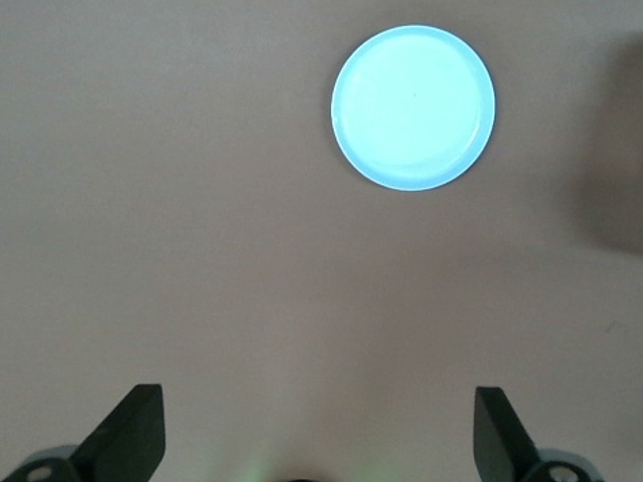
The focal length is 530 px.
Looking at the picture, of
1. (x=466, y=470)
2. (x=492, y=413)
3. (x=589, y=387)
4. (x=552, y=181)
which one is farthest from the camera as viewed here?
(x=466, y=470)

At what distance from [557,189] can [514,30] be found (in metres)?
0.193

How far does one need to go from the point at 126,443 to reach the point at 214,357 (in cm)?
60.5

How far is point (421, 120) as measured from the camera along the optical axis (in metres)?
0.602

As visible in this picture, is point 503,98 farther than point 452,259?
No

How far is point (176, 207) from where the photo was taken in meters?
0.668

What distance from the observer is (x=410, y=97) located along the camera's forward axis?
596 millimetres

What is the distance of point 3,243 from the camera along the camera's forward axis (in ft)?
2.312

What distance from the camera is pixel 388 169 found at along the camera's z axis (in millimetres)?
620

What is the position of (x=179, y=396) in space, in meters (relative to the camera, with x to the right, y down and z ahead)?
(-0.194, 0.213, 0.742)

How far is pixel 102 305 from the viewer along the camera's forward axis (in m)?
0.715

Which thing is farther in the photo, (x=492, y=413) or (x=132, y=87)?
(x=132, y=87)

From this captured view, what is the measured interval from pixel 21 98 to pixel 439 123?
1.654ft

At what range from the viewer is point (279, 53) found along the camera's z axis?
0.604m

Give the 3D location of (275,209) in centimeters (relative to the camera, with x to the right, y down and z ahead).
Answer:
(-5.5, -4.0, 65.5)

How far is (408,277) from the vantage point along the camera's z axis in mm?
662

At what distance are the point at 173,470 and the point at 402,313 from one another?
404 mm

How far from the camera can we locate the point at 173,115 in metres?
0.636

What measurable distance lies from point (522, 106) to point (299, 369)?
435mm

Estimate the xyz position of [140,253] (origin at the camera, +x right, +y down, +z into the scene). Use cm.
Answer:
(-23.0, 1.6, 69.0)

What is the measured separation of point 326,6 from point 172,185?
28.3 cm

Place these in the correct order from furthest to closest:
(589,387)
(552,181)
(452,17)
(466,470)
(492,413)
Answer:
(466,470) > (589,387) > (552,181) > (452,17) > (492,413)

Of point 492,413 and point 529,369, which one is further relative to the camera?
point 529,369
